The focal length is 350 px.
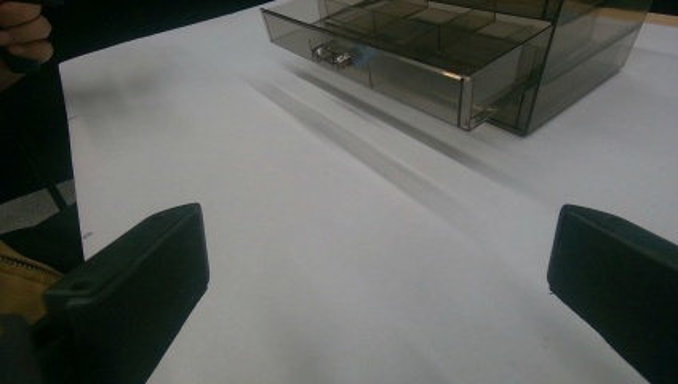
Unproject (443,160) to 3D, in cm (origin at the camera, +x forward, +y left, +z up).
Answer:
(22.2, -6.8, 2.1)

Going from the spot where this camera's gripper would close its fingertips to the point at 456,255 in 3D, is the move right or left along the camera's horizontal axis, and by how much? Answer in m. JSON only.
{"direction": "right", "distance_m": 0.049}

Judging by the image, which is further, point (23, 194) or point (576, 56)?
point (23, 194)

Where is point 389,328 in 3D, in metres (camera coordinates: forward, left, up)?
(0.146, -0.022, -0.057)

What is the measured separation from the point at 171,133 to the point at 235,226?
0.452ft

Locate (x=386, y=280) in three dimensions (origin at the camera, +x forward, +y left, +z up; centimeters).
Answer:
(16.4, -2.3, -4.1)

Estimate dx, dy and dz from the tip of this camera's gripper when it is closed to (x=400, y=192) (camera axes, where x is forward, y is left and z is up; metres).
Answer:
(0.093, -0.028, 0.008)

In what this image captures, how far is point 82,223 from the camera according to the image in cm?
21.6

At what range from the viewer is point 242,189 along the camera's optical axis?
0.22 meters

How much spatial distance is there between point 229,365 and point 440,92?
6.37 inches

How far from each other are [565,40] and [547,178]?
78 mm

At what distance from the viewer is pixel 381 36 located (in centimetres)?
29.1

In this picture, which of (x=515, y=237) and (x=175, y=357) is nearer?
(x=175, y=357)

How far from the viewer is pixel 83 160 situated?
10.69 inches

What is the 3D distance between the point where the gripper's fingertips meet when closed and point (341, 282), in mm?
64

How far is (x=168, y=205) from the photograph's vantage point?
8.68 inches

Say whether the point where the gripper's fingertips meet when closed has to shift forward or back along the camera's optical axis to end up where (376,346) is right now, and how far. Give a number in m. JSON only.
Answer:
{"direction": "forward", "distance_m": 0.029}

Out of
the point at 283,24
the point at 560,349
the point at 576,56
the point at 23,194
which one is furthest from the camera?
the point at 23,194

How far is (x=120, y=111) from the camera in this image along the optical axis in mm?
332

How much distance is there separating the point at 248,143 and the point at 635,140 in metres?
0.26

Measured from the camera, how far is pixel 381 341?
142 millimetres

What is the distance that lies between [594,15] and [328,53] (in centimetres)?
16.2

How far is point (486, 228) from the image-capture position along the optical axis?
0.18 m

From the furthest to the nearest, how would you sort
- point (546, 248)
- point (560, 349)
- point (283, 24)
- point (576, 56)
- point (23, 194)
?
point (23, 194) > point (283, 24) > point (576, 56) > point (546, 248) > point (560, 349)

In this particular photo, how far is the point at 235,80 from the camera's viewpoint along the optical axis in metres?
0.36

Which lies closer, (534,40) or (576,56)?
(534,40)

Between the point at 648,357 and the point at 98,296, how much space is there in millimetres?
100
